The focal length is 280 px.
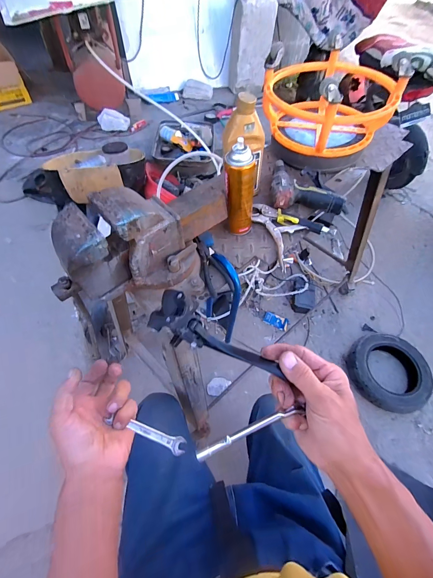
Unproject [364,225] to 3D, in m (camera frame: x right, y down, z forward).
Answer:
(0.546, -0.235, 1.043)

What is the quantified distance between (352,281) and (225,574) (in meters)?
1.210

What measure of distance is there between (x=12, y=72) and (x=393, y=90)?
1.650 meters

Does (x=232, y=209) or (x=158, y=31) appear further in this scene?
(x=158, y=31)

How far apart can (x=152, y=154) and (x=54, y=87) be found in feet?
2.941

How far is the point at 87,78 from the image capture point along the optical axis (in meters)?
1.277

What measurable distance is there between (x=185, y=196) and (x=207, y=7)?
1.595 metres

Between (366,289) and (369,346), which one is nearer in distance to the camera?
(369,346)

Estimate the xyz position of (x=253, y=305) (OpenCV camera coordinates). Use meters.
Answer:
(0.175, 0.078, 1.325)

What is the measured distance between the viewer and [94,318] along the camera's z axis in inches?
44.28

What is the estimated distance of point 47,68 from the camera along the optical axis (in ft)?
5.282

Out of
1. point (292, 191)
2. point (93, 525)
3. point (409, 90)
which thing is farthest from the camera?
point (409, 90)

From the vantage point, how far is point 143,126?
140.5 centimetres

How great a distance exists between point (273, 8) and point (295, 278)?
1.260 metres

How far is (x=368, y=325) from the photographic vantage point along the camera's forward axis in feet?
4.211

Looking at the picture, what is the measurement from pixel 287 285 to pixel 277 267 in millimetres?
112

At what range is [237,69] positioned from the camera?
152.8 cm

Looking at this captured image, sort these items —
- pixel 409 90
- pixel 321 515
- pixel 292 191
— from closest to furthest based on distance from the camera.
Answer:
1. pixel 321 515
2. pixel 292 191
3. pixel 409 90

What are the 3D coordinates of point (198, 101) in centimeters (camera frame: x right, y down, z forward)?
(-10.2, -103.5, 156.4)

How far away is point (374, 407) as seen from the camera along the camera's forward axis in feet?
3.561

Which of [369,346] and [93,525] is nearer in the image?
[93,525]

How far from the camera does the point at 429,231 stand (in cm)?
158.2

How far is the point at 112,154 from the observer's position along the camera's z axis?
1.120 meters
